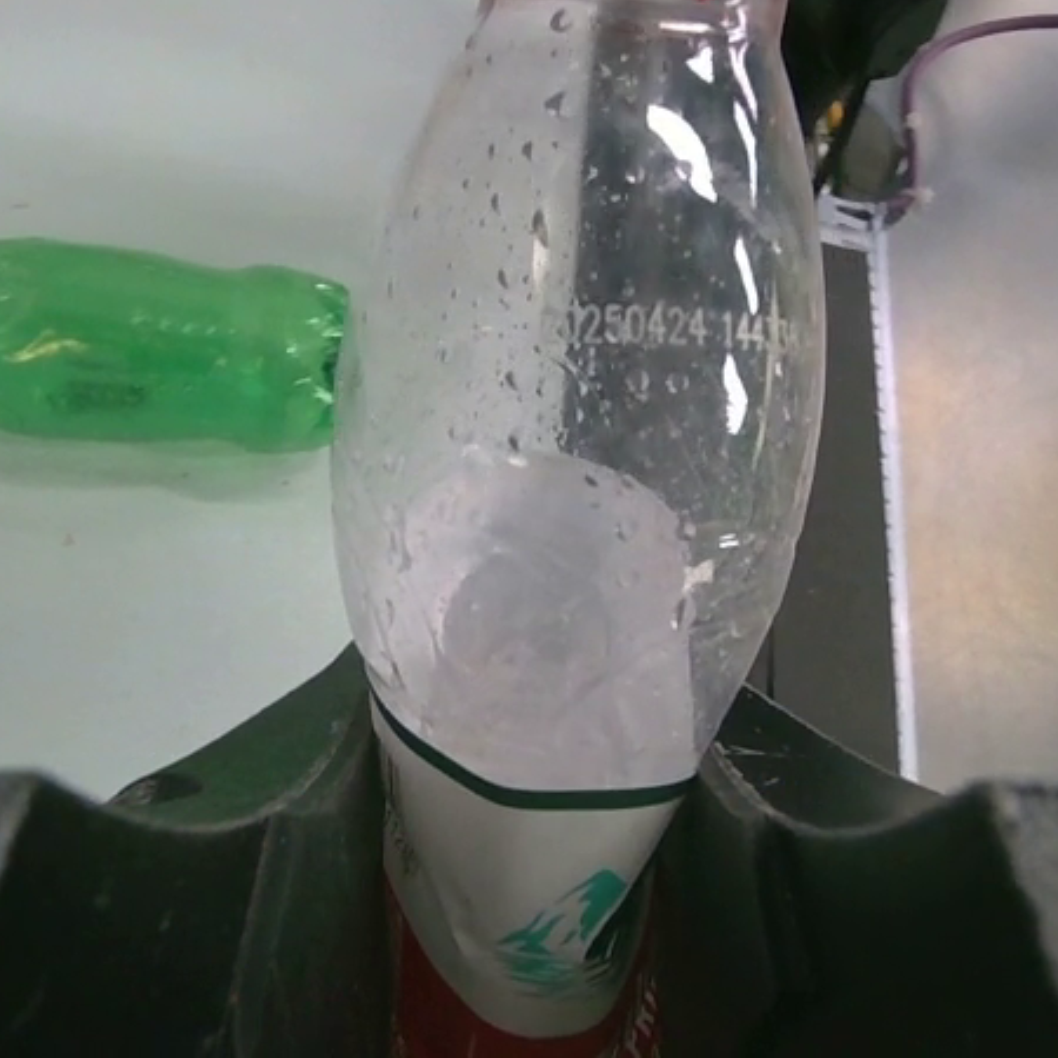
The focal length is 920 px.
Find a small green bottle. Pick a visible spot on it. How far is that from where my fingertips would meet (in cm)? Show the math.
Where the fingertips would meet: pixel (527, 610), depth ≈ 14.9 cm
Small green bottle: pixel (109, 353), depth ≈ 27.6 cm
Forward = object depth − fingertip depth = 27.6 − 14.9 = 12.7 cm
Right of the fingertips ≈ -12.8 cm
Down from the fingertips ≈ -6.2 cm
Distance = √(forward² + right² + down²) = √(12.7² + (-12.8)² + (-6.2)²) = 19.1 cm
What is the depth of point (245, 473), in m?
0.319
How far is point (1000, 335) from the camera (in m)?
0.464
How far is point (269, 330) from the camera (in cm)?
28.7
